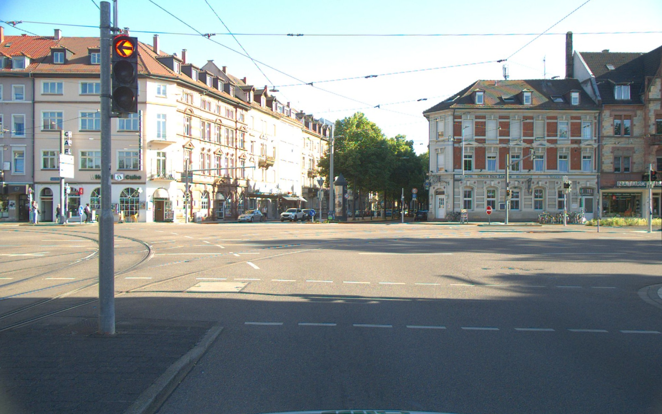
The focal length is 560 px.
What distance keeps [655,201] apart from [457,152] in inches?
1007

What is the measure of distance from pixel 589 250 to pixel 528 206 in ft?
136

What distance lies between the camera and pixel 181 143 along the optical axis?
60.2 meters

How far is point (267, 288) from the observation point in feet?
31.3

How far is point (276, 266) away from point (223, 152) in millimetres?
58523

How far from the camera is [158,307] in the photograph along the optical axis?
7.74 meters

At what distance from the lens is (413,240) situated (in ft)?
74.4

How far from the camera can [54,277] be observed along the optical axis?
10944mm

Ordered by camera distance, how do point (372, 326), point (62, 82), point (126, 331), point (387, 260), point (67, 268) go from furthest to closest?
point (62, 82) → point (387, 260) → point (67, 268) → point (372, 326) → point (126, 331)

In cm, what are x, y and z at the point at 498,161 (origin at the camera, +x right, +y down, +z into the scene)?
(1688, -416, 5795)

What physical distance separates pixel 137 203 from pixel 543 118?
141ft

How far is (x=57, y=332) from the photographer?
6187 mm

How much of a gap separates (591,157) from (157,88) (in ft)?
150

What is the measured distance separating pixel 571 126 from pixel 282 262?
52.3m

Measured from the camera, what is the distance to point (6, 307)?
7645 millimetres

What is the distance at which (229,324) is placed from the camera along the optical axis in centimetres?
691

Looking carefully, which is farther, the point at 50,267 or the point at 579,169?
the point at 579,169

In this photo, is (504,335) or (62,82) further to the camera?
(62,82)

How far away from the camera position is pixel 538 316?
773 centimetres

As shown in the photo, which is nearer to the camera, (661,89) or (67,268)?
(67,268)

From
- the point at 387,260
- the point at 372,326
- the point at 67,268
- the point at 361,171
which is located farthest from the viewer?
the point at 361,171

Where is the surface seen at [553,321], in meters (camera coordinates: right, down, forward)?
(2.93, 1.52, 7.52)

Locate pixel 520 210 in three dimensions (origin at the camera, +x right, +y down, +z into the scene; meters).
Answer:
(19.16, 0.71, 57.86)
